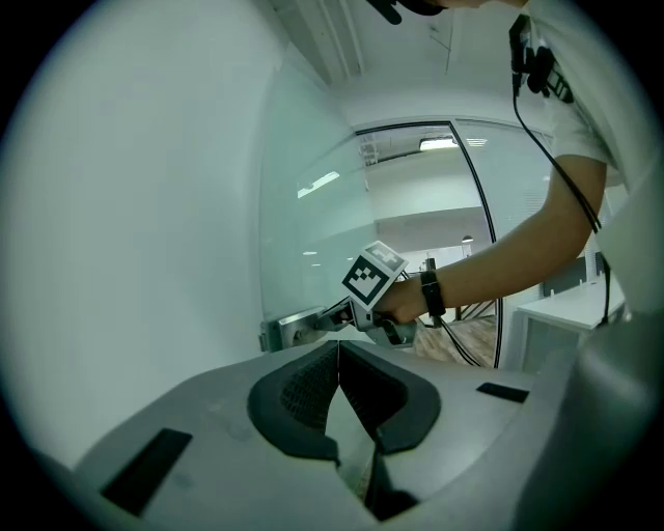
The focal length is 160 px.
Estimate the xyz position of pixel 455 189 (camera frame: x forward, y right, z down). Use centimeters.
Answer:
(241.5, 233.7, -144.0)

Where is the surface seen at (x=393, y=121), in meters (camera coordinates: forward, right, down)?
(1.020, 0.503, -1.215)

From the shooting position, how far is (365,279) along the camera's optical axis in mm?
210

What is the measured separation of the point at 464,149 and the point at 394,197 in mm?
1894

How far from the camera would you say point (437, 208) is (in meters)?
2.54

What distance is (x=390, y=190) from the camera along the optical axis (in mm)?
2738

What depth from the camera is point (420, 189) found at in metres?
2.60

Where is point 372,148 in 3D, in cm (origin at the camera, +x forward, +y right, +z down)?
(225.0, 64.1, -193.2)

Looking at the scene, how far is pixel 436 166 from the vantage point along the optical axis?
8.161 feet

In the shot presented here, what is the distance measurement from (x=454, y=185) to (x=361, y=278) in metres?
3.53

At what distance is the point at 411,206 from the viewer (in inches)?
104.55

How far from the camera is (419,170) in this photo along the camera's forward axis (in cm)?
258.3

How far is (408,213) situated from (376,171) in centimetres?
104.7

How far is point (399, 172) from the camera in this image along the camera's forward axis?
2.68 m

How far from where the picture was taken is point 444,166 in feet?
8.01
